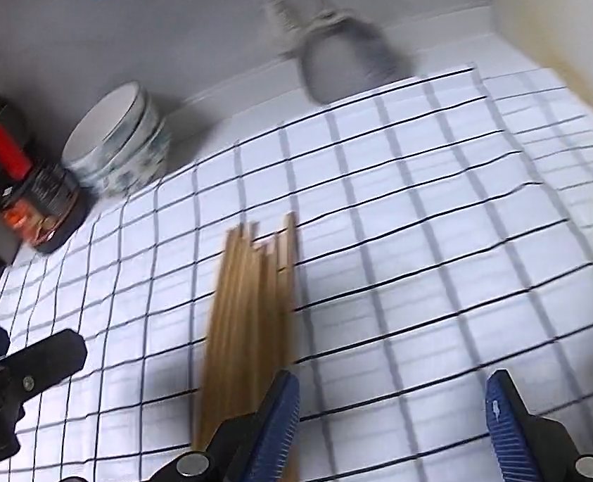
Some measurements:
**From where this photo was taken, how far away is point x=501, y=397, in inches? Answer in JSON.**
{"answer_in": 3.7}

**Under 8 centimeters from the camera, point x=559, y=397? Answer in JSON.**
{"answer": false}

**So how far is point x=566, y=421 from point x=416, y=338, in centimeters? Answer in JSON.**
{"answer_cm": 10.2}

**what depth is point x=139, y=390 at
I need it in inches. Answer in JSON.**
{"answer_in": 12.0}

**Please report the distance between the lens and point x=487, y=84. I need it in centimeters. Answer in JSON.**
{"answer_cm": 35.6}

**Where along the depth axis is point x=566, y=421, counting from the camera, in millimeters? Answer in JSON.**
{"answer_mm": 178}

